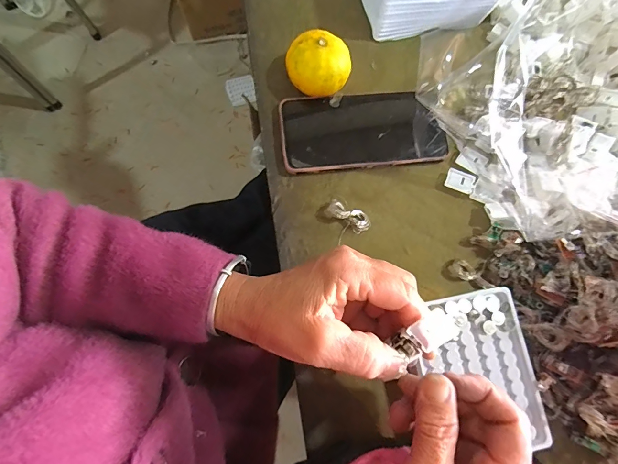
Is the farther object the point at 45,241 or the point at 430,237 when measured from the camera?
the point at 430,237

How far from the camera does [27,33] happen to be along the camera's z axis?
1.179 m

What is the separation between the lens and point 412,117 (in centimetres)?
37.6

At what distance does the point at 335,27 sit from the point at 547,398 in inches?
16.42

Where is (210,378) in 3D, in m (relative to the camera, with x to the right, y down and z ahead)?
(-0.096, 0.142, 0.352)

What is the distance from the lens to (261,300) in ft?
0.755

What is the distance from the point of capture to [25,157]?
1032 millimetres

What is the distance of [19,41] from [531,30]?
1.479 m

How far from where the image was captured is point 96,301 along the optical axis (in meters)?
0.239

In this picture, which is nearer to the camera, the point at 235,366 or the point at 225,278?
the point at 225,278

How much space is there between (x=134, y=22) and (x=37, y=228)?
123.8cm

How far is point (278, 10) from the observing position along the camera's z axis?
393 millimetres

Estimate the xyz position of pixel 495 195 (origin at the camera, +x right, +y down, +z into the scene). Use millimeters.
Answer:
(185, -36, 359)

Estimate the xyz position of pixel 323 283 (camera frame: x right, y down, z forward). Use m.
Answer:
(0.009, 0.032, 0.221)

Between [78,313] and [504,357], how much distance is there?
0.333 meters

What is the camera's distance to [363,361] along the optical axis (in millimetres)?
209

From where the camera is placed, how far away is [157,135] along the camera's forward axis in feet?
3.611

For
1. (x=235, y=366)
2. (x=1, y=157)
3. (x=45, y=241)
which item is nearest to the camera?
(x=45, y=241)

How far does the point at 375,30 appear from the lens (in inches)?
15.26

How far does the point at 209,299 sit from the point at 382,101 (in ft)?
0.872

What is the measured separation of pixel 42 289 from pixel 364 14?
398 mm

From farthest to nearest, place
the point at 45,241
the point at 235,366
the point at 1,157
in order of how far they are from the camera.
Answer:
the point at 1,157 > the point at 235,366 > the point at 45,241

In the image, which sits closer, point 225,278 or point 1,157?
point 225,278
